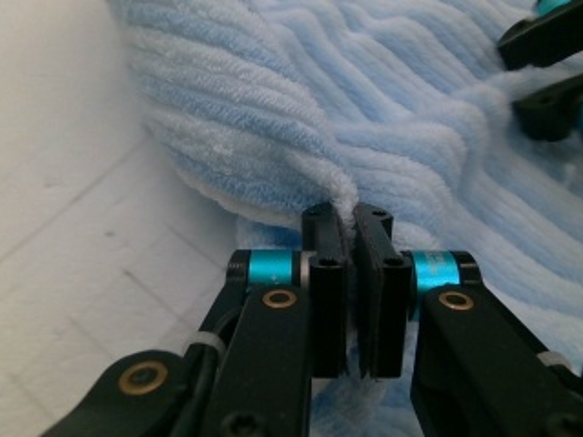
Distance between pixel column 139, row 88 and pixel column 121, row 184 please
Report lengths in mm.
About 41 mm
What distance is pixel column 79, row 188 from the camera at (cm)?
About 13.9 cm
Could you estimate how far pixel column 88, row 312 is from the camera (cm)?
About 12.0 cm
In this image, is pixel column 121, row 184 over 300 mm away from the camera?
No
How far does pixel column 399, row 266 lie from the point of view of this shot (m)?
About 0.076 m
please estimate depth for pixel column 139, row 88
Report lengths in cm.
About 11.3 cm
